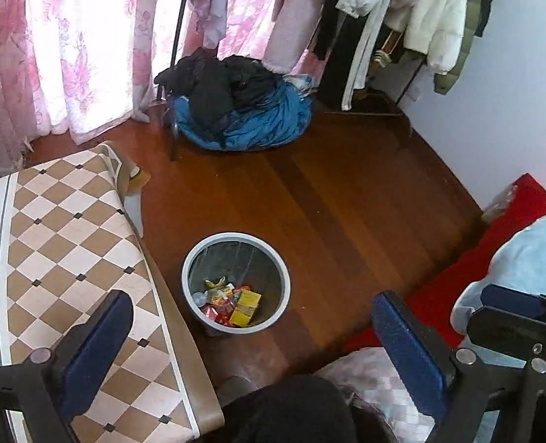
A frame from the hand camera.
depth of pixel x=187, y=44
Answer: 108.8 cm
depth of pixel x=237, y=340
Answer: 86.1 cm
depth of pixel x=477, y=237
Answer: 152.3 cm
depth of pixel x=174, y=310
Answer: 46.0 cm
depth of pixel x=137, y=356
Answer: 37.5 cm
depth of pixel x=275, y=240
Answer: 109.9 cm
